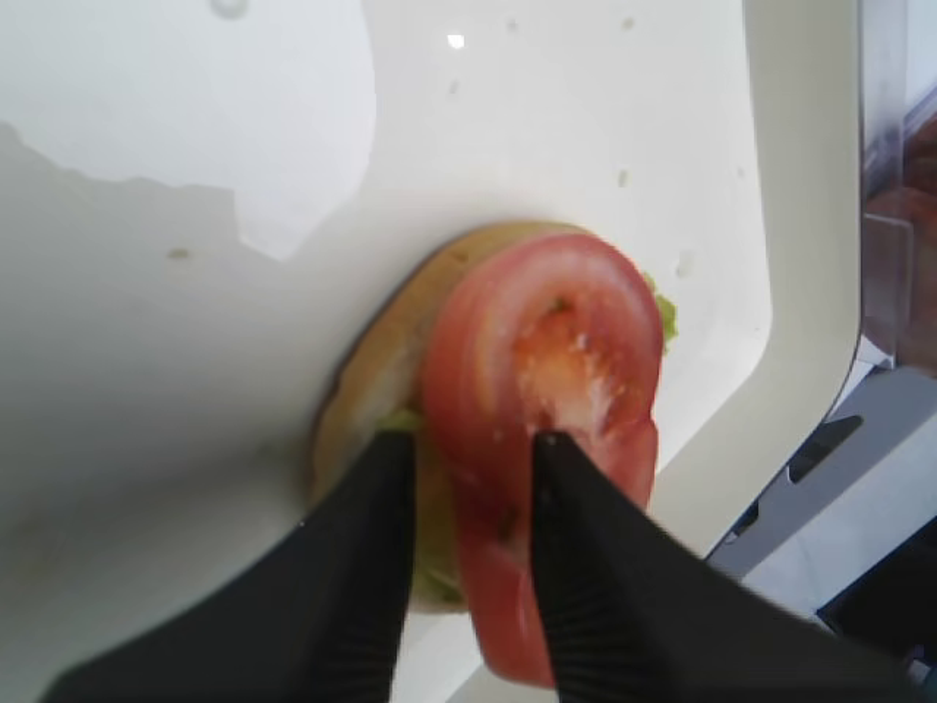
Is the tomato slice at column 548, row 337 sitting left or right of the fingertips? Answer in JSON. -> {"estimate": "right"}
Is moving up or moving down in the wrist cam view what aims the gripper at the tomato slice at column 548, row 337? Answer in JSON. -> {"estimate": "up"}
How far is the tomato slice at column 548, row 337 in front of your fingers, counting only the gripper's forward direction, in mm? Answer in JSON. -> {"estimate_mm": 16}
